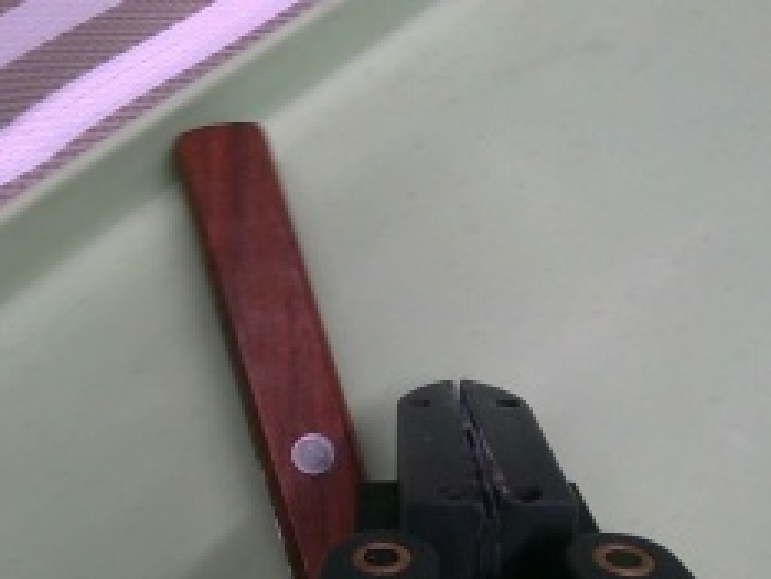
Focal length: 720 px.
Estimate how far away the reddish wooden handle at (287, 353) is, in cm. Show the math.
Real span ≈ 1.5 cm
Endpoints: (236, 368), (325, 343)
Span in the image = √((325 − 236)² + (368 − 343)²) = 92 px
Distance = focal length × real span / span in the image = 720 × 1.5 / 92 = 11.7 cm
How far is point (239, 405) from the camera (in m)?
0.116
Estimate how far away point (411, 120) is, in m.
0.144
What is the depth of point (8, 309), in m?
0.116
